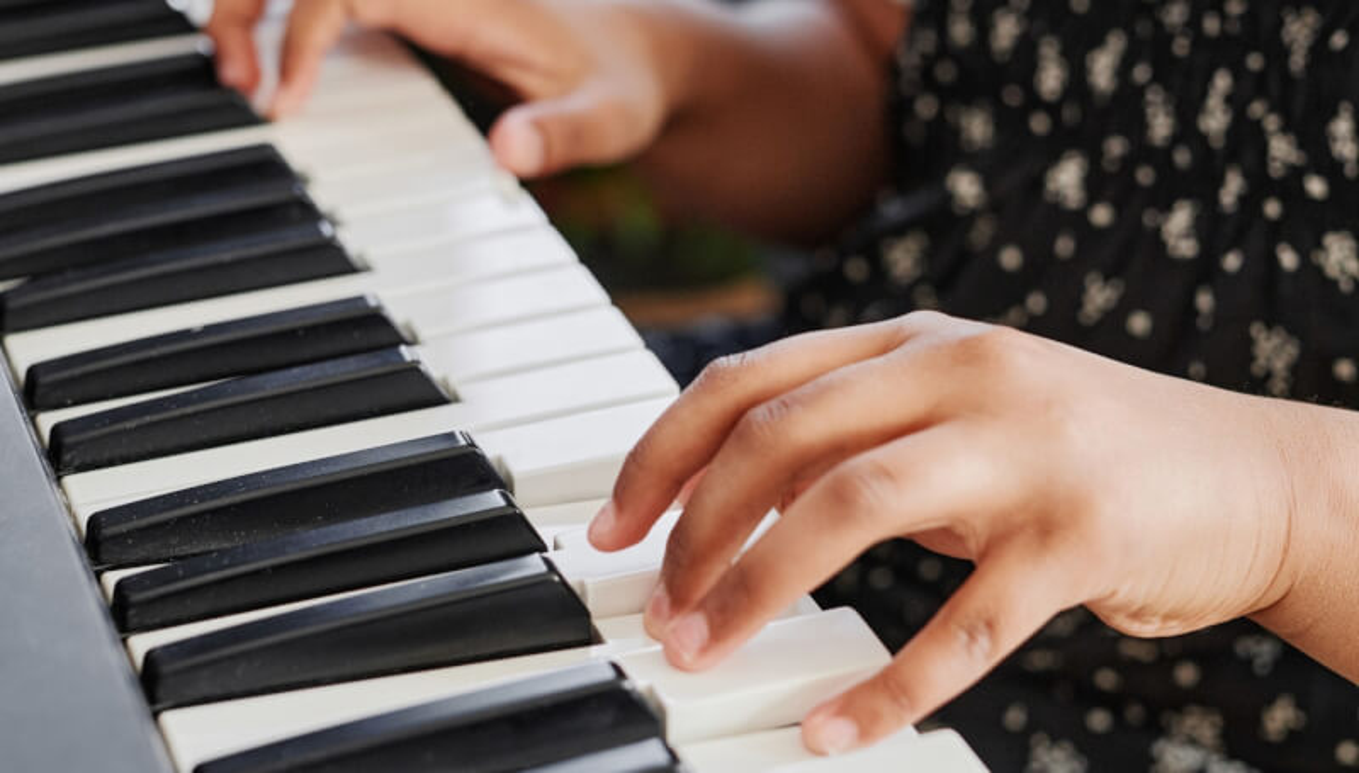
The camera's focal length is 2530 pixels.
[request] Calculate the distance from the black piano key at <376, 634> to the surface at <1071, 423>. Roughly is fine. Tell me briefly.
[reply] roughly 131 millimeters
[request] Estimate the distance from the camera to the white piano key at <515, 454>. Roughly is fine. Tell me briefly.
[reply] The white piano key at <515, 454> sits about 510 millimeters away.
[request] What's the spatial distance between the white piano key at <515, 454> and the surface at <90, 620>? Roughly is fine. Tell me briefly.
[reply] roughly 93 millimeters
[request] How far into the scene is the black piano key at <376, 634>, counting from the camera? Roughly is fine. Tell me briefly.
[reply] Depth: 460 millimeters.
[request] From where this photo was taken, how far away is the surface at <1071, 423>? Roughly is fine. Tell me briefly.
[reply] 451 millimeters from the camera.
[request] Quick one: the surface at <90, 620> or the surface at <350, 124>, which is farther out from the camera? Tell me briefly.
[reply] The surface at <350, 124> is deeper.
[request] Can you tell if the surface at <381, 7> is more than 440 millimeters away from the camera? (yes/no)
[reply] yes
